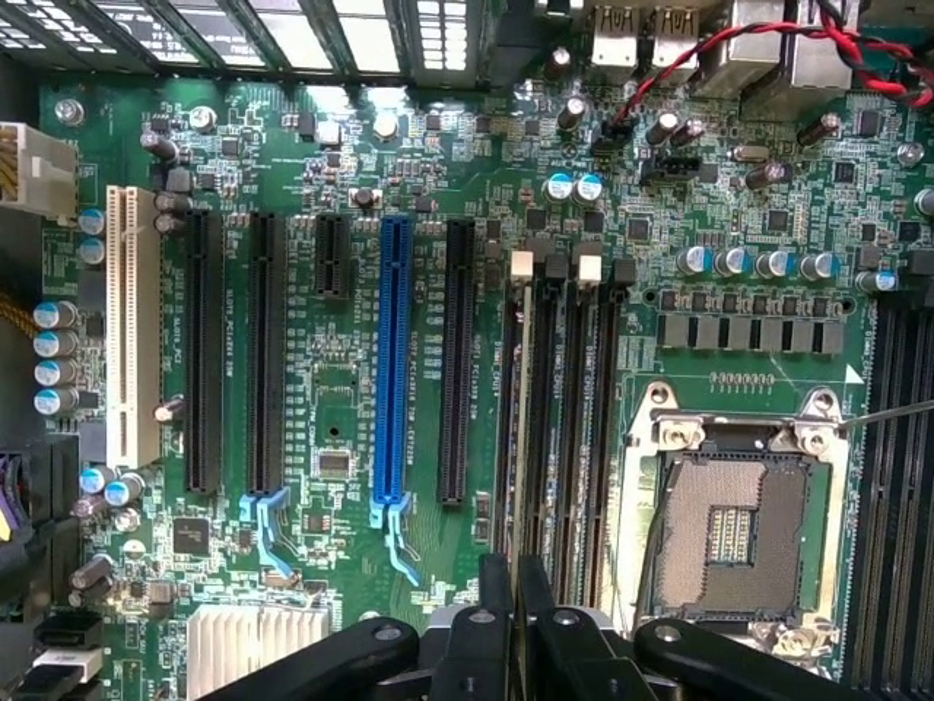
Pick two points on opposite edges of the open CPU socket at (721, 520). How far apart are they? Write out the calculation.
Real size ≈ 8.1 cm
Edges: (610, 514), (843, 528)
Size in pixels = √((843 − 610)² + (528 − 514)²) = 233 px
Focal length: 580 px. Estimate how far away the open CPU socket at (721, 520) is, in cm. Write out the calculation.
Depth = focal length × real size ÷ size in pixels = 580 × 8.1 ÷ 233 = 20.2 cm
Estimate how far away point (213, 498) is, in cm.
19.2
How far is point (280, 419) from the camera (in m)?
0.19
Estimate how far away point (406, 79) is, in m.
0.18
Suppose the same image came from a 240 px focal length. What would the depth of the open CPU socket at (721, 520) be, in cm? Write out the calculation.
Depth = focal length × real size ÷ size in pixels = 240 × 8.1 ÷ 233 = 8.3 cm
